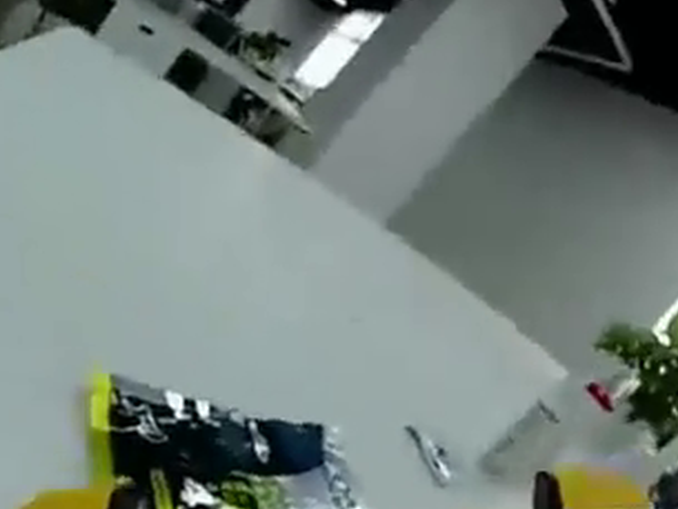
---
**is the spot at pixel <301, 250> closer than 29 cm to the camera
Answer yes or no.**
no

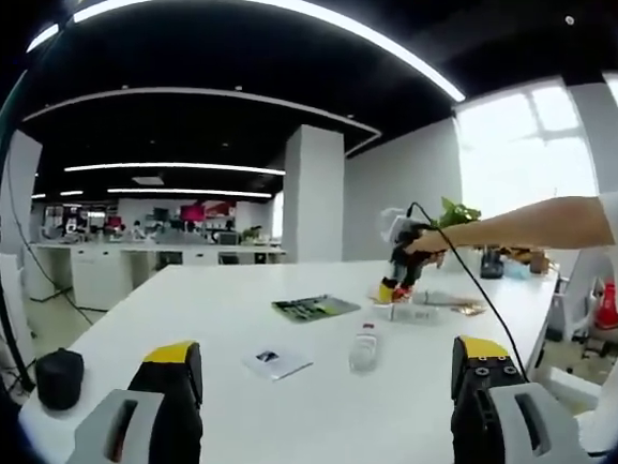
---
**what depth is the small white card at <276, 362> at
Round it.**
24 cm

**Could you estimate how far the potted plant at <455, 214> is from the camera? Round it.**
97 cm

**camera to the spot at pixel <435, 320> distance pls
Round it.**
35 cm

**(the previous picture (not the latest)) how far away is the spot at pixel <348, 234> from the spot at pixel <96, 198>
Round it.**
54 cm

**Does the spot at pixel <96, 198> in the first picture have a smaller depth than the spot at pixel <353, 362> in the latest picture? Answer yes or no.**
no

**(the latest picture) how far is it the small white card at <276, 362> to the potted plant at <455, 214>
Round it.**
109 cm

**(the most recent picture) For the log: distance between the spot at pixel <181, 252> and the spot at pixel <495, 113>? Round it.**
386 cm

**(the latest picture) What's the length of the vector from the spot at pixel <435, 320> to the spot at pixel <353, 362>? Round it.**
22 cm

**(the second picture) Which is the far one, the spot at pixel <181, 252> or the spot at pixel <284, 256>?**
the spot at pixel <284, 256>

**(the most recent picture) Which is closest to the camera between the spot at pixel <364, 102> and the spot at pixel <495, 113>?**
the spot at pixel <495, 113>

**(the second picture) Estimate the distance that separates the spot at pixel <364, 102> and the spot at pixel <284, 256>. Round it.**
247 cm

